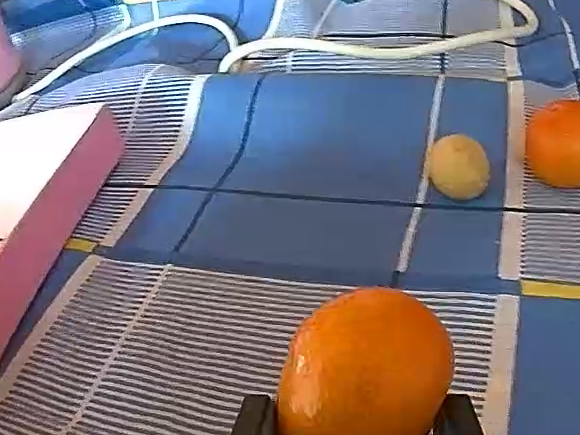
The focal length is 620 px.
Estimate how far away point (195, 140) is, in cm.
32.0
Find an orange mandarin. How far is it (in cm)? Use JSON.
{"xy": [366, 382], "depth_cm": 10.7}
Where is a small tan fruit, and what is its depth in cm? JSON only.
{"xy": [459, 167], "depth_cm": 25.1}
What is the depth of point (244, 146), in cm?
31.0
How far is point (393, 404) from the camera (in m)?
0.11
